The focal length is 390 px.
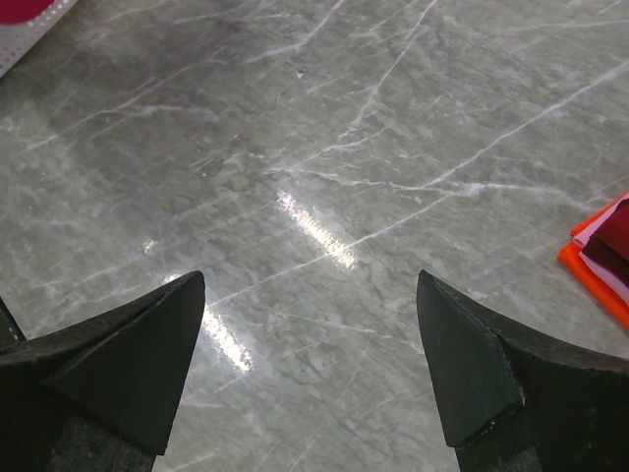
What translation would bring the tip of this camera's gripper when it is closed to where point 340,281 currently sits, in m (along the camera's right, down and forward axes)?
(0.023, 0.027, 0.221)

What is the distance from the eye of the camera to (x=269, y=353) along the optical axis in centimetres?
36.1

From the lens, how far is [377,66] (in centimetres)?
43.3

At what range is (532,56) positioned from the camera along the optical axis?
1.337ft

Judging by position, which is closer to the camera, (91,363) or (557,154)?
(91,363)

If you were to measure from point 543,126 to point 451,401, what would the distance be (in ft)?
1.201

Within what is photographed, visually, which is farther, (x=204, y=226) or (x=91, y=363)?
(x=204, y=226)

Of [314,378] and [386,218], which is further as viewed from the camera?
[386,218]

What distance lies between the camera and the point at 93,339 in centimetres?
8.3

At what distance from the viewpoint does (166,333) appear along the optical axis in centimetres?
11.4

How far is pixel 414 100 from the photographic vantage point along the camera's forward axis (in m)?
0.413

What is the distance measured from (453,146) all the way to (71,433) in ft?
1.275

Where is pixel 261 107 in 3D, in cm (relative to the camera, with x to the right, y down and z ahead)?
(-6.9, -14.4, 44.0)

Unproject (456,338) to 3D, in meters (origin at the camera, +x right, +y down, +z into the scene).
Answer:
(0.036, 0.028, 0.104)

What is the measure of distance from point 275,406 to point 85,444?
293 mm

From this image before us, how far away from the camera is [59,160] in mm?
463

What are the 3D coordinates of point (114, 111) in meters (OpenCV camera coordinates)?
(-0.256, -0.151, 0.472)

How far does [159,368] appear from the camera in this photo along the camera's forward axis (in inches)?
4.30

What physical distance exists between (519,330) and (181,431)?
13.95 inches

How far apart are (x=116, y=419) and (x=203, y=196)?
1.152 ft

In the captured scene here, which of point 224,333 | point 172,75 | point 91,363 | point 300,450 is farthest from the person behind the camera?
point 172,75

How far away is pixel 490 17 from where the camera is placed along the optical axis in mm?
429

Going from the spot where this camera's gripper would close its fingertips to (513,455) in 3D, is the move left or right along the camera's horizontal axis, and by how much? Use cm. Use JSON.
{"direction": "right", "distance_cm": 4.3}

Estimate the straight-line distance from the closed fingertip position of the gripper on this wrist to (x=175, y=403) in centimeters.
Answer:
6.1

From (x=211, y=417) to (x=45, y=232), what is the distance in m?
0.287

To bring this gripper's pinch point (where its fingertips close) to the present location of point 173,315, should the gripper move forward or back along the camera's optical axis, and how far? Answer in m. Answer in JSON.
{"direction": "back", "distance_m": 0.031}

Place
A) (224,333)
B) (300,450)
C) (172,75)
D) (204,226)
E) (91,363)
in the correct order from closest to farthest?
1. (91,363)
2. (300,450)
3. (224,333)
4. (204,226)
5. (172,75)
